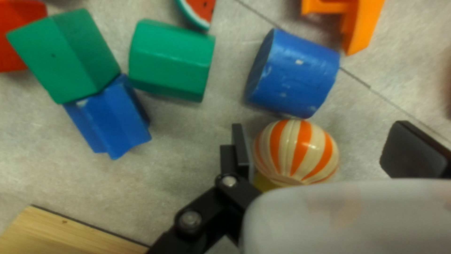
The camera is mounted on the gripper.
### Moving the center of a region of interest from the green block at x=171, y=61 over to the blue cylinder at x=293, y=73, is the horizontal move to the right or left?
right

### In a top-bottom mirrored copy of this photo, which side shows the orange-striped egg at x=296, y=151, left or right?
right

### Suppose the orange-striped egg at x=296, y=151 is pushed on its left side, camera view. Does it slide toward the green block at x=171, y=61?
no

